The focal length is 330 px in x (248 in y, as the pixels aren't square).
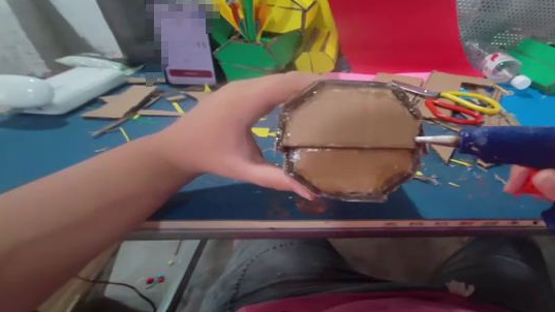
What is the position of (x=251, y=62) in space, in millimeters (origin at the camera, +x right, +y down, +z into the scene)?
(-36, -188, 527)

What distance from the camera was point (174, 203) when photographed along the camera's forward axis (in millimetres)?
357

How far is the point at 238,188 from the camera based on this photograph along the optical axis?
34.9 centimetres

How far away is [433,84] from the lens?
544 millimetres

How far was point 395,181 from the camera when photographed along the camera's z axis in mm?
189

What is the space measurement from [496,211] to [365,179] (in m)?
0.209

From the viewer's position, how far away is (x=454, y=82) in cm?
53.7

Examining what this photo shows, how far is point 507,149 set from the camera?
151 mm

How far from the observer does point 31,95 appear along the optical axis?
1.547 feet

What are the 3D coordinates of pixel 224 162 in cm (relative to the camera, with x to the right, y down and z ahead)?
(-3.5, 0.6, 26.1)

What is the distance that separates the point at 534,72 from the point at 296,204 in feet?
1.922

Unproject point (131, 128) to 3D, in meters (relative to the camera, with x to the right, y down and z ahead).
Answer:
(-0.171, -0.047, 0.476)

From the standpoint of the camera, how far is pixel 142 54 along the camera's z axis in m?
0.687

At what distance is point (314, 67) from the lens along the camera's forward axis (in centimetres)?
59.9
